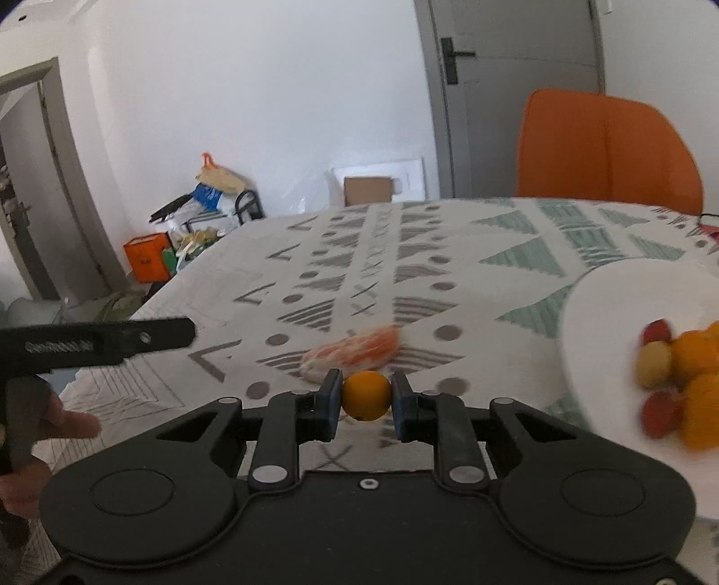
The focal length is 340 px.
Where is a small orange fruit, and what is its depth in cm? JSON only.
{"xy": [365, 395], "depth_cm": 11.4}
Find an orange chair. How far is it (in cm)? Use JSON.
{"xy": [607, 149], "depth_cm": 53.2}
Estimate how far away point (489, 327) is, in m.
0.221
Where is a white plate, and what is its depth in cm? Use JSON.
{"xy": [602, 311], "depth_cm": 18.0}
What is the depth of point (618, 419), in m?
0.133
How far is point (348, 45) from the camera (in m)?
1.238
